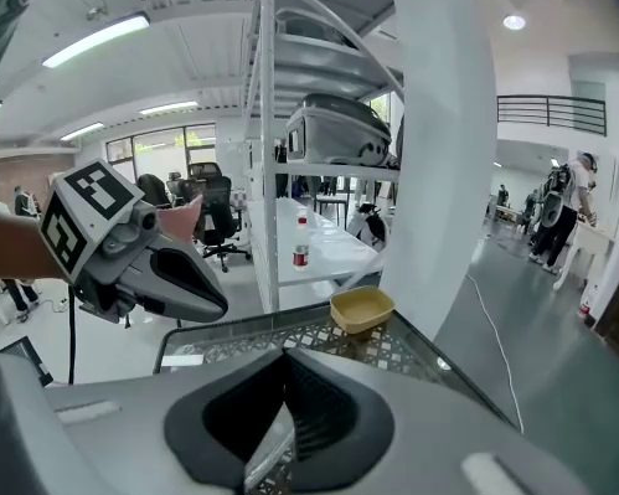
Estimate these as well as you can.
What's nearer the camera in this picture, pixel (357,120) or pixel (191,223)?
Pixel (357,120)
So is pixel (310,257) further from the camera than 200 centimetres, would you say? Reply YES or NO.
NO
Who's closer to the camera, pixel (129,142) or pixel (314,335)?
Pixel (314,335)
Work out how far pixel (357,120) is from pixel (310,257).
Around 61.5 centimetres
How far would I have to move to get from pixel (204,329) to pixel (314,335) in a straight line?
Around 28.9 centimetres
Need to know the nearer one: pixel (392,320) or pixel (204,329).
Pixel (204,329)
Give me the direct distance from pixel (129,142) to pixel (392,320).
Around 664.6 centimetres
